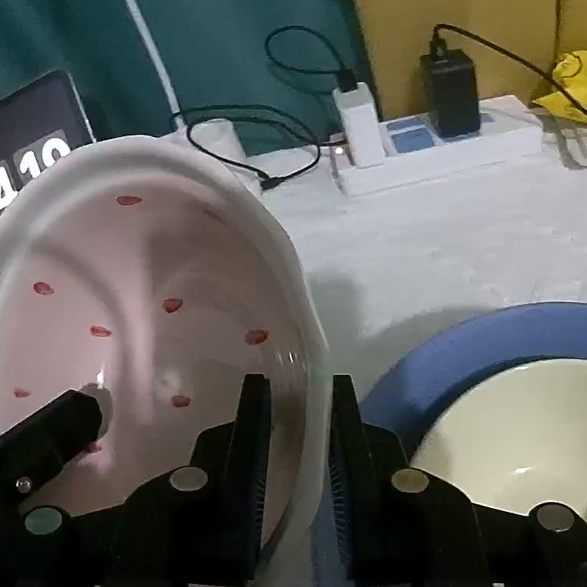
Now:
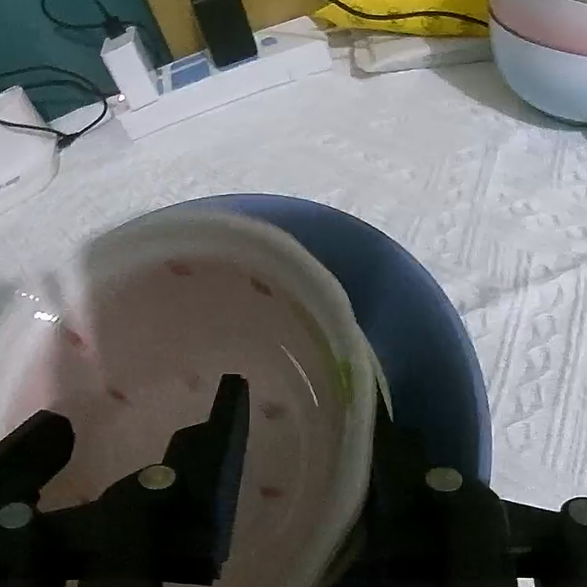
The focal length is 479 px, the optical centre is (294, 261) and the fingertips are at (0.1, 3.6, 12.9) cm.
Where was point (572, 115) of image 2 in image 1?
out of view
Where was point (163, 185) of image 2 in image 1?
[400, 252]
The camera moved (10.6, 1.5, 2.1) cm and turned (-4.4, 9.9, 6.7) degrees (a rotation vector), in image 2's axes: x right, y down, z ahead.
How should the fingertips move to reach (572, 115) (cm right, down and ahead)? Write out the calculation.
In image 1: out of view, so can't triangulate
Depth: about 24.4 cm
Right of the camera: about 16.8 cm
Down from the camera: about -8.8 cm
From the fingertips = (right, down, depth) - fingertips = (16.8, -8.8, 24.4) - (0.1, 3.6, 12.9) = (16.7, -12.4, 11.5) cm
Between the fingers? no
